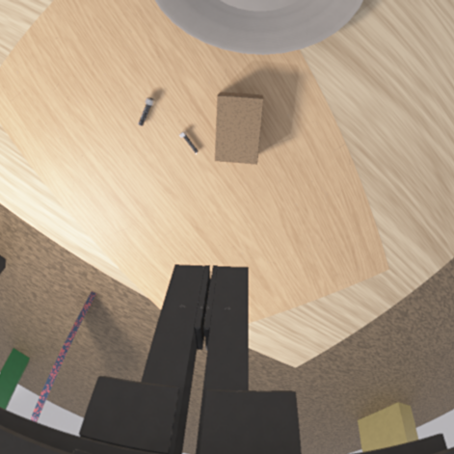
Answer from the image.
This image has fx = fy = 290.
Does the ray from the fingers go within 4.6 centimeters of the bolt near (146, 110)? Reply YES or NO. NO.
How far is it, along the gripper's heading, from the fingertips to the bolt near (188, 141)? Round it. About 27 centimeters.
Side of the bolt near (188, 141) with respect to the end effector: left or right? Left.
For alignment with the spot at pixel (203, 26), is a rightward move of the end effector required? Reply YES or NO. NO.
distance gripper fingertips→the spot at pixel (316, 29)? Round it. About 29 centimeters.
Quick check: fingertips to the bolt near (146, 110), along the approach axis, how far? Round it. About 27 centimeters.
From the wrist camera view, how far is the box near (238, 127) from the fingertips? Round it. About 24 centimeters.
